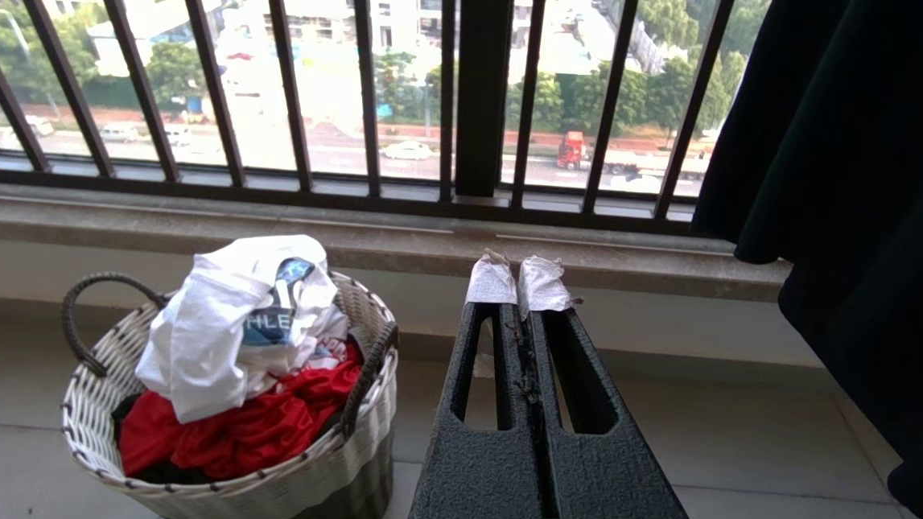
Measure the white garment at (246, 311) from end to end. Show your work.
True size: about 24.2 cm
Edge pixels: (144, 383), (325, 257)
Size in the image = sqrt((325 - 144)^2 + (383 - 257)^2) = 221 px
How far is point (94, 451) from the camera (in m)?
0.56
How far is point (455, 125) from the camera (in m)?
0.89
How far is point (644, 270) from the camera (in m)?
0.90
